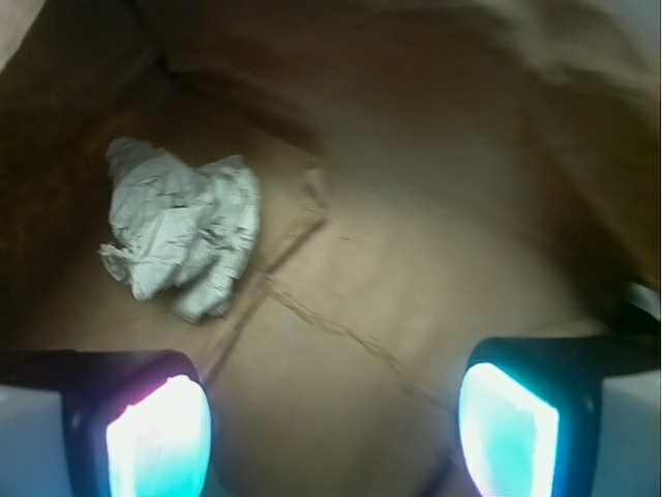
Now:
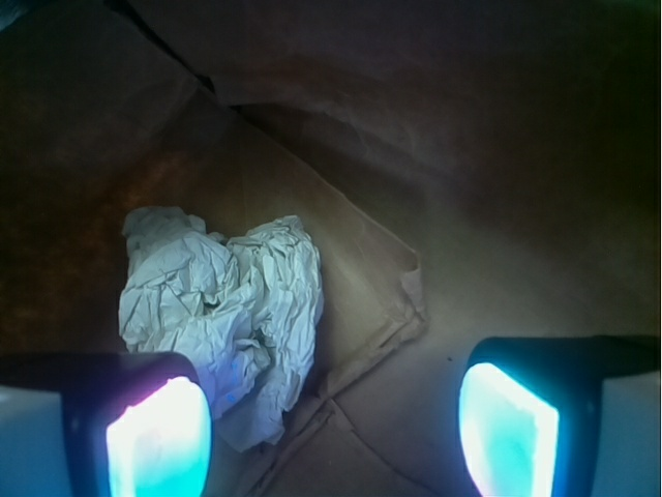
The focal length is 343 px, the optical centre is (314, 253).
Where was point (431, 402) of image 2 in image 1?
[336, 266]
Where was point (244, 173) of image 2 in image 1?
[184, 125]
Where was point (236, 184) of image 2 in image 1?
[178, 133]
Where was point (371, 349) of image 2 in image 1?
[293, 237]
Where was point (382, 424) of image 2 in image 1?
[306, 286]
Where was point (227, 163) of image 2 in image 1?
[169, 118]
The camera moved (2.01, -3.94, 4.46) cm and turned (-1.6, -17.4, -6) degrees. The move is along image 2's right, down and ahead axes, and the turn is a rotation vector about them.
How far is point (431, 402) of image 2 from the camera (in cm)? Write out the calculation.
Match in image 1: (336, 266)
Lens distortion: small
With the camera's turn undone = (336, 266) rotated by (1.6, 17.4, 6) degrees = (445, 265)
Shift in y = 265 − 402 = -137 px
Pixels from centre = 265 − 253 = 12 px
Depth = (focal length × move down − pixels from centre × move ahead) / shift = (343 × (-3.94) − 12 × 4.46) / (-137) = (-1351.42 − 53.52) / (-137) = -1404.94 / (-137) = 10.3 cm
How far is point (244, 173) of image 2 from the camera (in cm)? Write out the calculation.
Match in image 1: (184, 125)
Lens distortion: small
With the camera's turn undone = (184, 125) rotated by (1.6, 17.4, 6) degrees = (307, 115)
Shift in x = 307 − 244 = 63 px
Pixels from centre = 307 − 314 = -7 px
Depth = (focal length × move right − pixels from centre × move ahead) / shift = (343 × 2.01 − (-7) × 4.46) / 63 = (689.43 − (-31.22)) / 63 = 720.65 / 63 = 11.4 cm
